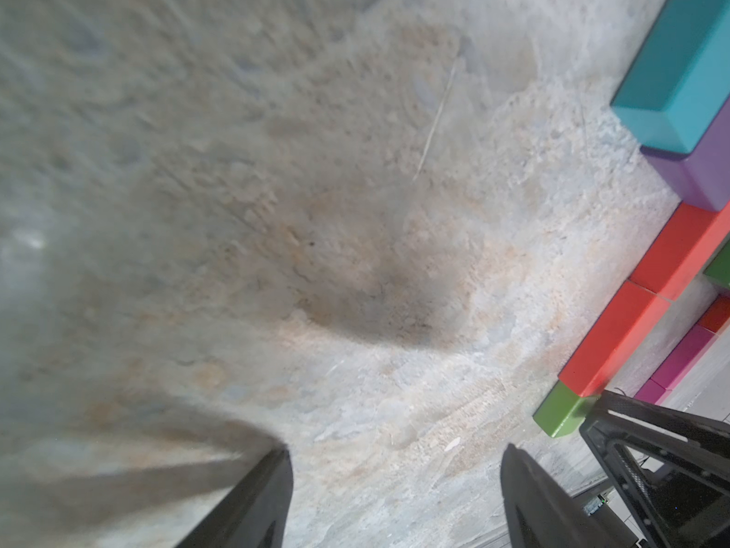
Prompt: Is the green block at 562,412 leftward or rightward of the gripper?
A. left B. right
Response: B.

Prompt: Between the red block at 636,310 and the purple block at 697,341, which sits closer to the tool tip?
A. the red block B. the purple block
Response: A.

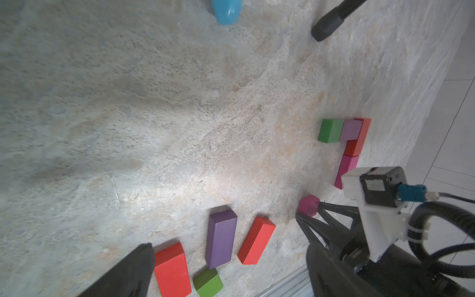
Prompt: Is the green block at 330,130 leftward or rightward of the gripper?
A. left B. right
Response: B.

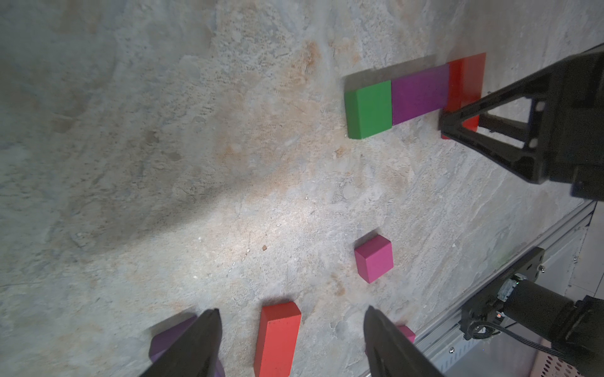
Prompt: Is the green block at 368,102 leftward or rightward of the gripper?
A. right B. left
Response: A.

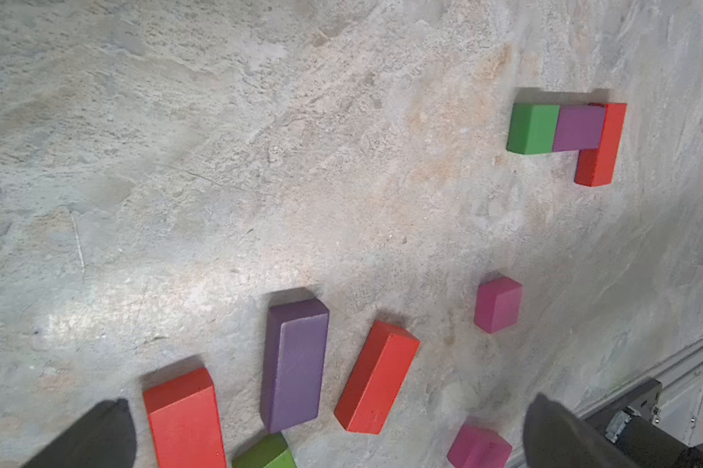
Prompt: Is the purple block at 298,322 leftward or rightward of the gripper?
A. right B. left
Response: B.

